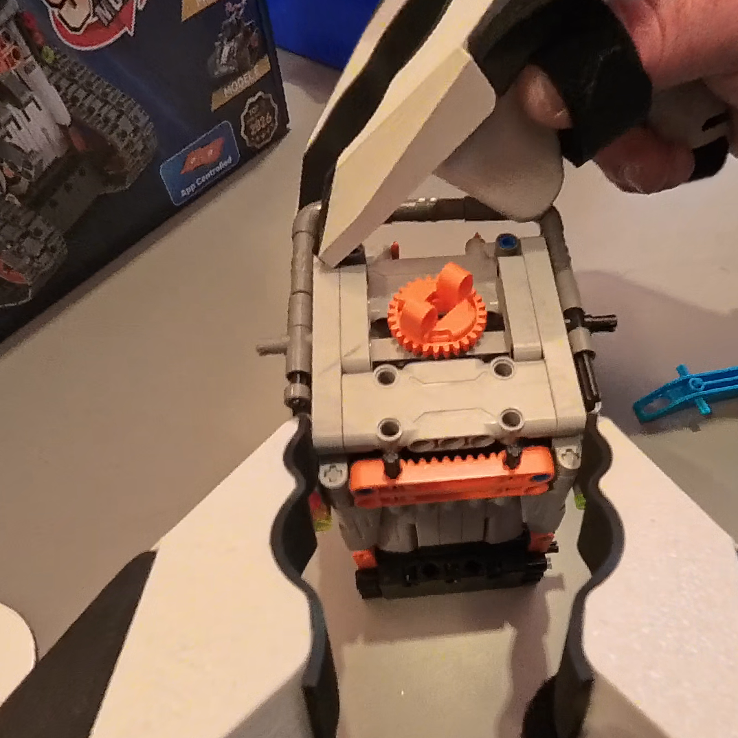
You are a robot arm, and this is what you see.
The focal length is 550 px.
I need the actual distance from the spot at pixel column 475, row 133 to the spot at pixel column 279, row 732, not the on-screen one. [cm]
As the crow flies, the spot at pixel column 475, row 133 to the spot at pixel column 279, row 732 is 15.3 cm.
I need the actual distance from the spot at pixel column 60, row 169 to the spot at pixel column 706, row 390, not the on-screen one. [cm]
As the crow flies, the spot at pixel column 60, row 169 to the spot at pixel column 706, row 390 is 31.7 cm.
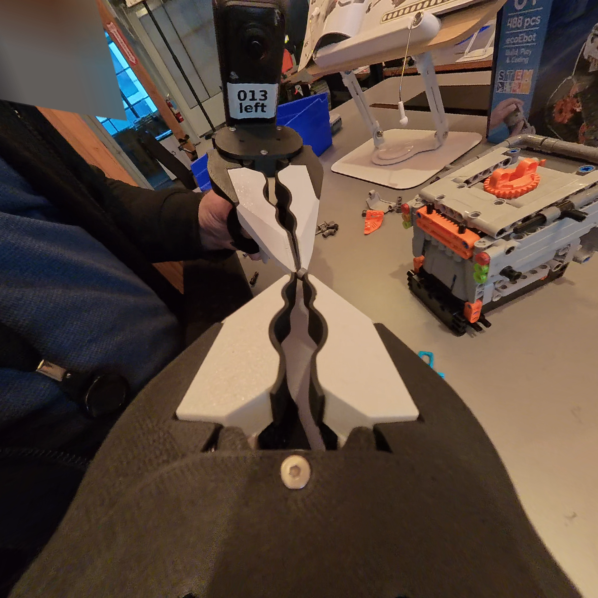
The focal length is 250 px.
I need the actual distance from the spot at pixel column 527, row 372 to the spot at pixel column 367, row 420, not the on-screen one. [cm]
As the crow flies, the spot at pixel column 527, row 372 to the spot at pixel column 367, row 420 is 19.3 cm.
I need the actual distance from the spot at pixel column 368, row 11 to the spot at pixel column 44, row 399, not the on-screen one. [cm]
As the crow flies, the spot at pixel column 368, row 11 to the spot at pixel column 44, row 399 is 53.6 cm.
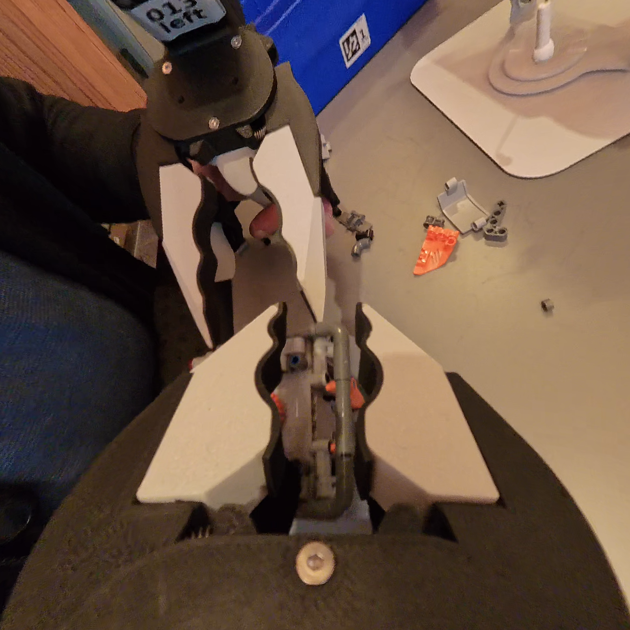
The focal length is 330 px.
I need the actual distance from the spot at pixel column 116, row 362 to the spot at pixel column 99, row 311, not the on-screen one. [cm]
As the crow flies, the spot at pixel column 116, row 362 to the spot at pixel column 99, row 311 is 4.6 cm.
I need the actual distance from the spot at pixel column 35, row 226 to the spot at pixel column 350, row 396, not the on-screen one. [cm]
As the crow flies, the spot at pixel column 35, row 226 to the spot at pixel column 350, row 396 is 28.2 cm.
